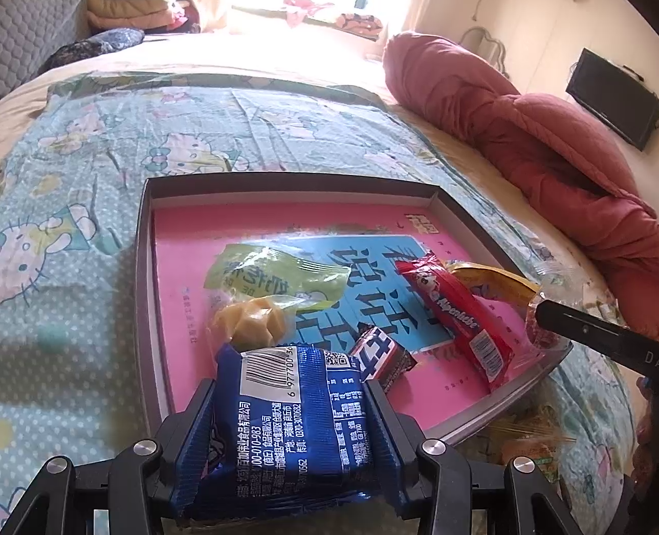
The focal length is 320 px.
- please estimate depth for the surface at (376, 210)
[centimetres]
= 30.9
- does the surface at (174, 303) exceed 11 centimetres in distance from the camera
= Yes.
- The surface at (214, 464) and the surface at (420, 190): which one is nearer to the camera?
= surface at (214, 464)
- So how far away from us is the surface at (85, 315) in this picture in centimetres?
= 13.5
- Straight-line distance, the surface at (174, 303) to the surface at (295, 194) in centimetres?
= 14.8
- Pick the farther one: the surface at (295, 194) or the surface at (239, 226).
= surface at (295, 194)
